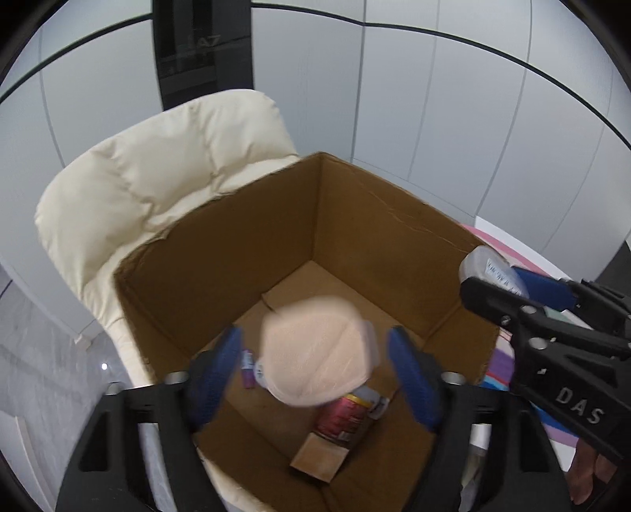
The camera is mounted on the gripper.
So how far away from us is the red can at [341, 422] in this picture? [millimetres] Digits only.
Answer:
234
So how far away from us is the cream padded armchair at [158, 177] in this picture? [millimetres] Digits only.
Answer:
323
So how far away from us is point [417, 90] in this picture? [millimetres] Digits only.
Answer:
946
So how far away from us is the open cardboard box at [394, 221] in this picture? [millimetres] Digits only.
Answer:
292
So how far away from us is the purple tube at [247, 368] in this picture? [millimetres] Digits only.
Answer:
305
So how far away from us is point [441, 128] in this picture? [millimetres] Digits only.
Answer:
995
